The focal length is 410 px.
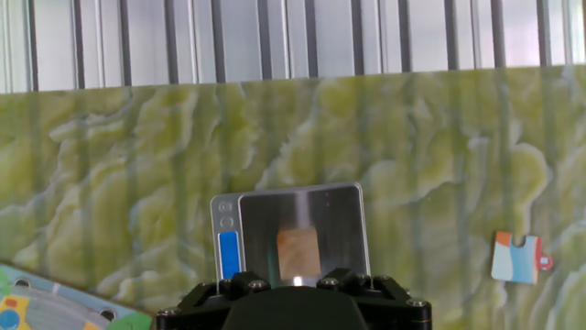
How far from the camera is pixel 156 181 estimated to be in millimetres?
358

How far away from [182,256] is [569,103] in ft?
1.185

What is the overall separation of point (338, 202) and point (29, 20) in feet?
1.014

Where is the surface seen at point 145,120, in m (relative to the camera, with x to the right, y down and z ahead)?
(-0.131, -0.043, 0.357)

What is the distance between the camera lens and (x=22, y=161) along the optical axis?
35.7cm

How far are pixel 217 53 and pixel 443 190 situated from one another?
0.751 ft

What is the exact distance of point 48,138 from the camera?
35.7cm

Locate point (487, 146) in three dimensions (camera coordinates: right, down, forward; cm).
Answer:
(16.5, -2.1, 35.9)

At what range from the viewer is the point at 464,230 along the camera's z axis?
360 mm

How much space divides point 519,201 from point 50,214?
405 millimetres

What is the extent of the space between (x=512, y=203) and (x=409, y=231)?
3.63 inches

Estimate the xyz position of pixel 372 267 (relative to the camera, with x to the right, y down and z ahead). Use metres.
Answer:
(0.066, 0.083, 0.359)

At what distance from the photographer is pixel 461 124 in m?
0.359

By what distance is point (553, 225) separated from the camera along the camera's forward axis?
1.182ft

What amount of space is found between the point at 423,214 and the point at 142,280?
0.819 feet

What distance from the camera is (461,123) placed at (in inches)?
14.14

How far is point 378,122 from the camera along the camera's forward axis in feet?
1.176

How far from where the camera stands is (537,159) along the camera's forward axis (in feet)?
1.181
